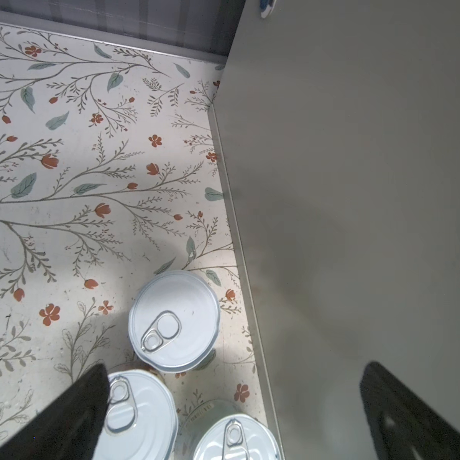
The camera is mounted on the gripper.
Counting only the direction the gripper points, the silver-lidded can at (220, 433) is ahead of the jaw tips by 5 centimeters.
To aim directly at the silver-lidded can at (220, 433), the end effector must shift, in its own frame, down.
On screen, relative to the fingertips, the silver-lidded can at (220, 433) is lower.
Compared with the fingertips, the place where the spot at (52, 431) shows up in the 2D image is lower.
